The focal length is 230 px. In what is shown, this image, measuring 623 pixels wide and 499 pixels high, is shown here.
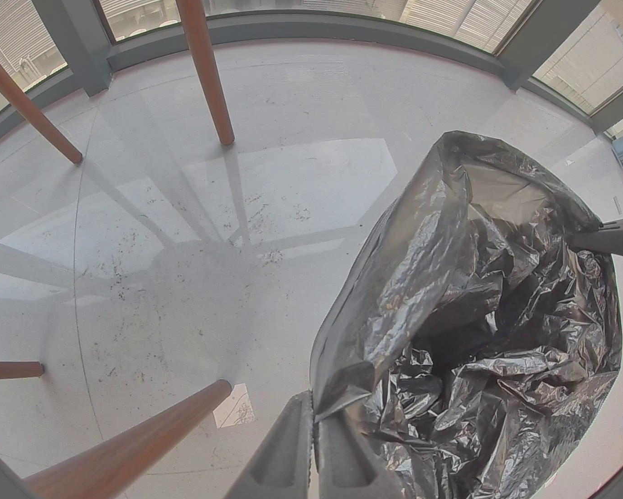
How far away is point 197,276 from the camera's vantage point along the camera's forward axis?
13.19 inches

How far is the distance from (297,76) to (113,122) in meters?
0.438

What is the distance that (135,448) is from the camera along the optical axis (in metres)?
0.087

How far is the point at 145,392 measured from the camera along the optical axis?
267 millimetres

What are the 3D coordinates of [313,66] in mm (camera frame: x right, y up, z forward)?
(8, 461, 517)

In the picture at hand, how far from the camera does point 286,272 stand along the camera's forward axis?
0.358 meters

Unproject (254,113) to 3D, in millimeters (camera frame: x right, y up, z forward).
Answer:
(-113, 280, 443)

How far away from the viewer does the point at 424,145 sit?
0.490m

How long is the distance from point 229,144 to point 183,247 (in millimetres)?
206

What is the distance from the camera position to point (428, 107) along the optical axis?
0.543 meters

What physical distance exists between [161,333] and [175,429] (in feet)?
0.690

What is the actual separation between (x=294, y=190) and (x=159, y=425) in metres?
0.372

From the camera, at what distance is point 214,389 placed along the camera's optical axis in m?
0.242

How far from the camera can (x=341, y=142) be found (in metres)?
0.455

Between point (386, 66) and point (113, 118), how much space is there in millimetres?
718

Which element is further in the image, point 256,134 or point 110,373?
point 256,134

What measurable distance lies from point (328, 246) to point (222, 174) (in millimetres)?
222

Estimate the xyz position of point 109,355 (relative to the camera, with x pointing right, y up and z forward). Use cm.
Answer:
(-31.6, -15.7, 27.0)

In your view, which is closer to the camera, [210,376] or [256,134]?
[210,376]

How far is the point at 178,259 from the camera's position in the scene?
33.9 centimetres
